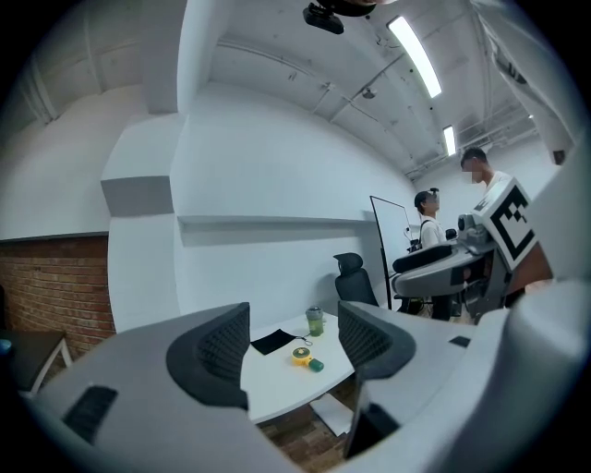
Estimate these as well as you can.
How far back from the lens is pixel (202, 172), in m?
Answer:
0.741 m.
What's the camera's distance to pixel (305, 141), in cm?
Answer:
129.7 cm.
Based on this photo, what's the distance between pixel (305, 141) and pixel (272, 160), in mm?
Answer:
540 mm.
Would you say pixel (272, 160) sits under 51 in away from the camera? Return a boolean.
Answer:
True
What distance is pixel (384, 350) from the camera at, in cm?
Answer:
4.4 cm.
